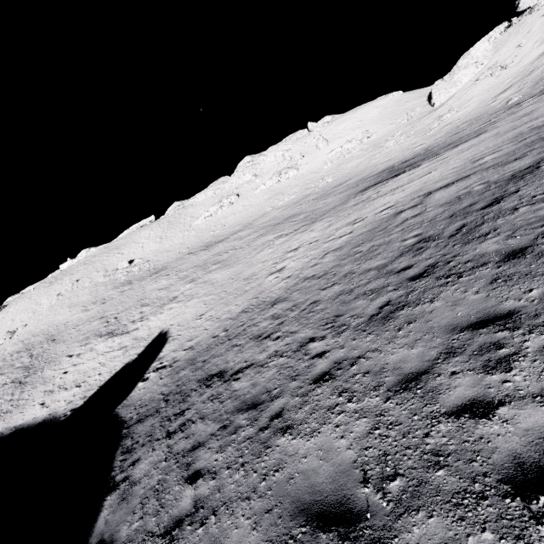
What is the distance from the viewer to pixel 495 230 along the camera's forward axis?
7656mm

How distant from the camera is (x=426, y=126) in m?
46.2

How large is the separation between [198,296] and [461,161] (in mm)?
24048

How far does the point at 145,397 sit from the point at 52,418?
9954 millimetres

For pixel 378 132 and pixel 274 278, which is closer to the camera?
pixel 274 278

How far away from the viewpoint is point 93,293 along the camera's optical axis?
49938 mm

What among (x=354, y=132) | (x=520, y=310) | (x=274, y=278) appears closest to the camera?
(x=520, y=310)

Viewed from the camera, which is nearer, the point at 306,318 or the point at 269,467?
the point at 269,467

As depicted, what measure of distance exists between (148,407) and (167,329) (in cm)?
1170

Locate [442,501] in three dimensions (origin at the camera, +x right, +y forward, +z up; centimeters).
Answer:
(194, 310, -262)

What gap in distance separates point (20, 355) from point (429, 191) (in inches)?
1898

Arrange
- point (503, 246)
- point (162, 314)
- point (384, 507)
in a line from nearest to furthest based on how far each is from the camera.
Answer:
point (384, 507) < point (503, 246) < point (162, 314)

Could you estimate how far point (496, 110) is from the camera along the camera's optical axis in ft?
110

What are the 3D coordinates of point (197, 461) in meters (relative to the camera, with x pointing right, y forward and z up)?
(-1.86, 6.81, -4.74)

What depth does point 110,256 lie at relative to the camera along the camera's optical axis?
62.4m

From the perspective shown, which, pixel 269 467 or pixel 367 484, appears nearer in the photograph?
pixel 367 484

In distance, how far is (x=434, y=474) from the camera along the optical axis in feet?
11.1

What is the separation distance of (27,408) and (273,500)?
27.2 meters

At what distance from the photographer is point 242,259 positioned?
99.8 feet

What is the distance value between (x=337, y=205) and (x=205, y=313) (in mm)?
17122

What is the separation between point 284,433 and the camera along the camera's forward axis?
18.7 ft

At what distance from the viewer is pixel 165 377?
1549cm

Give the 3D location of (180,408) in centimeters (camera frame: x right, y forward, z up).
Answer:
(-355, 1058, -531)
